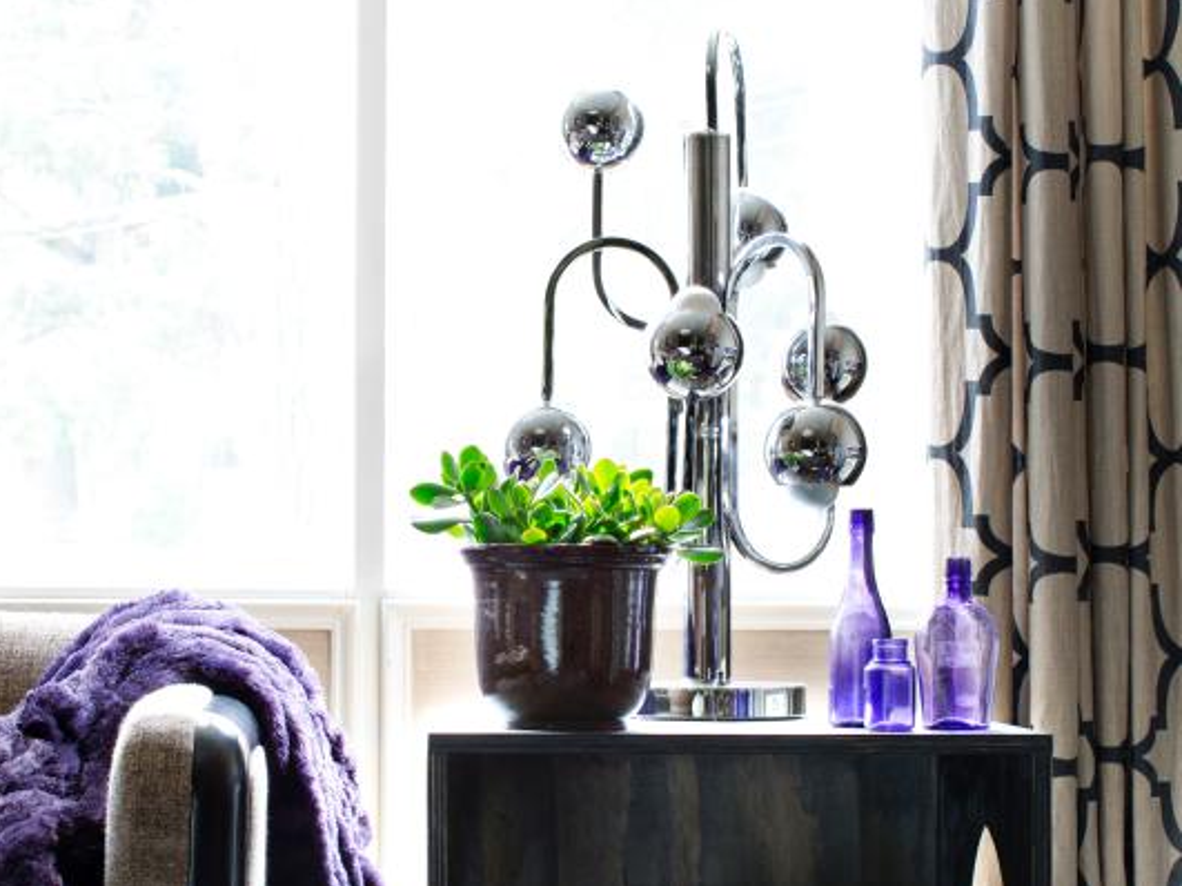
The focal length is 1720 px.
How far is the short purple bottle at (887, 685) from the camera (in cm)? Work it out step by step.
Endpoints: (891, 637), (890, 732)
Real size ≈ 9.8 cm
Size in the image = √((891 − 890)² + (732 − 637)²) = 95 px
Depth = focal length × real size ÷ size in the image = 1720 × 9.8 ÷ 95 = 177.4 cm
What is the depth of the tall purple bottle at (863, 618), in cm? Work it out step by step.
Endpoints: (872, 510), (837, 727)
Real size ≈ 23.9 cm
Size in the image = √((872 − 837)² + (727 − 510)²) = 220 px
Depth = focal length × real size ÷ size in the image = 1720 × 23.9 ÷ 220 = 186.9 cm
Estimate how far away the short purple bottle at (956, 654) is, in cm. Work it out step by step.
Endpoints: (956, 557), (956, 731)
Real size ≈ 18.1 cm
Size in the image = 731 − 557 = 174 px
Depth = focal length × real size ÷ size in the image = 1720 × 18.1 ÷ 174 = 178.9 cm
